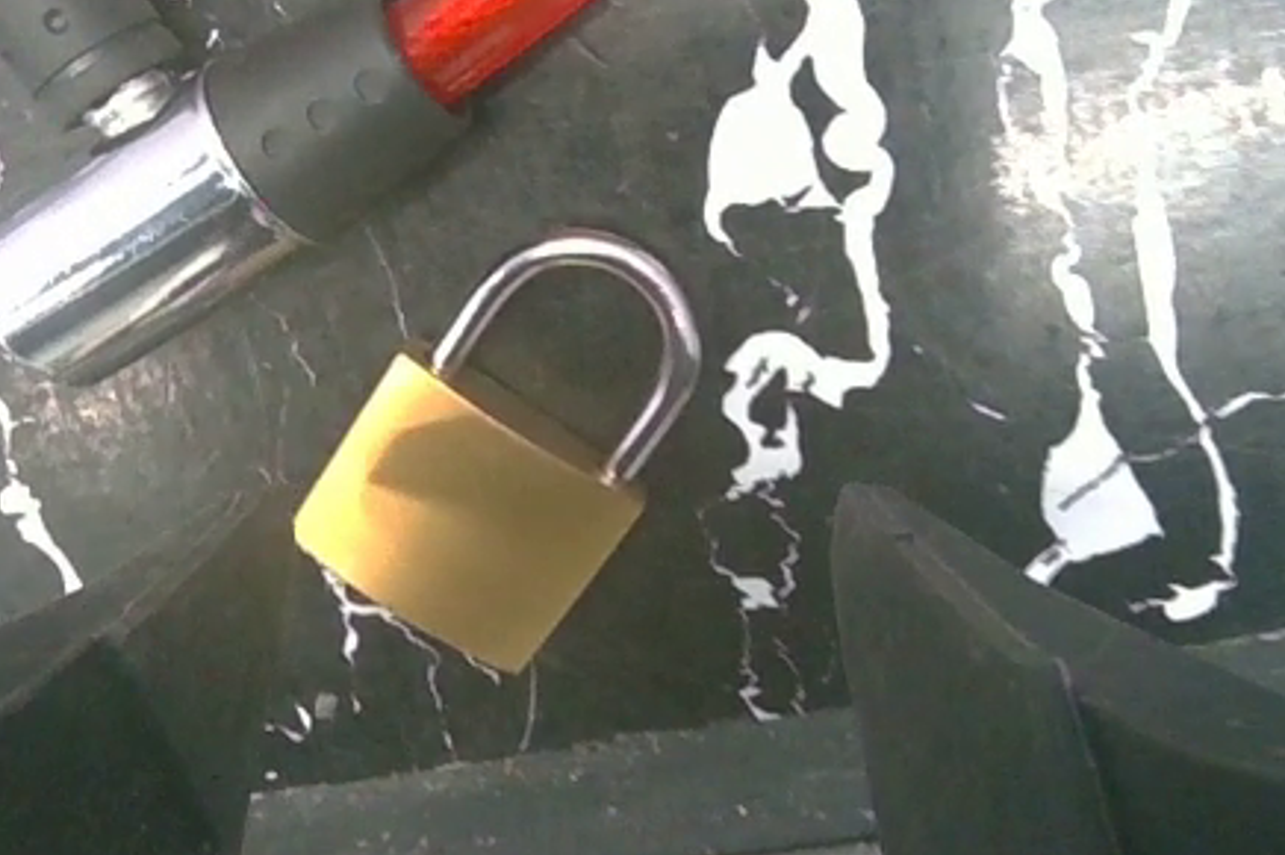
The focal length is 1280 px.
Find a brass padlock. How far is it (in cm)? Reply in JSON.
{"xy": [470, 514], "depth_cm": 16.2}
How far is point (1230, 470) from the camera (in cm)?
16.0
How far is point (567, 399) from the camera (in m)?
0.169
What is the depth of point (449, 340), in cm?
16.1
